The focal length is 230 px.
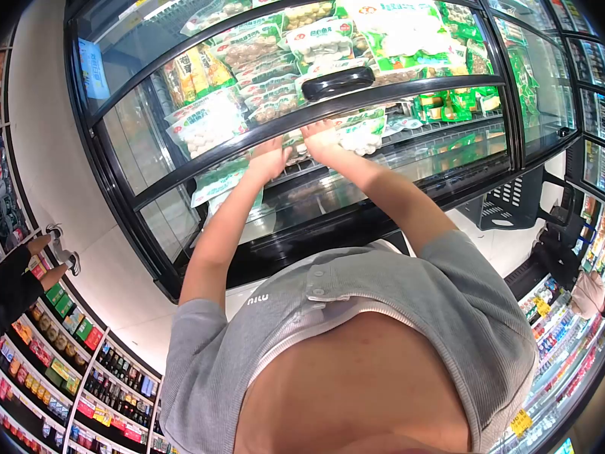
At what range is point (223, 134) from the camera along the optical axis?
576 millimetres

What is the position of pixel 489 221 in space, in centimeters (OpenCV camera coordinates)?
(94.0, -4.1, 88.8)

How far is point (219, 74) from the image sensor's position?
55.6 centimetres

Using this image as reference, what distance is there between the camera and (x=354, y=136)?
58.2cm

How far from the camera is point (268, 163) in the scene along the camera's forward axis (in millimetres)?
465

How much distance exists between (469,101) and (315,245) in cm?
79.7

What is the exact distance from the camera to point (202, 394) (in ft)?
0.498

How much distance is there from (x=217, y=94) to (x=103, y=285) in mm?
1911

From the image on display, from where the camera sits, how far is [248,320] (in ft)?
0.711

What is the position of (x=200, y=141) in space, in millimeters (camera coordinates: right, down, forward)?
(-280, -237, 565)

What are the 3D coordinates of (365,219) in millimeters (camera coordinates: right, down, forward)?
(114, -15, 414)

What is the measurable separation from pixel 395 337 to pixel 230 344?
15.3cm

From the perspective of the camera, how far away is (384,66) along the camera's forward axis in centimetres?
28.9

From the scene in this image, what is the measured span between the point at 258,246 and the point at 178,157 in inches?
15.55

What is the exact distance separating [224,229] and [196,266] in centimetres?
7.5

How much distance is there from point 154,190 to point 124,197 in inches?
2.92

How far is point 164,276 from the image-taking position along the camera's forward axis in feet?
1.383

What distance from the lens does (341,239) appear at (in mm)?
426
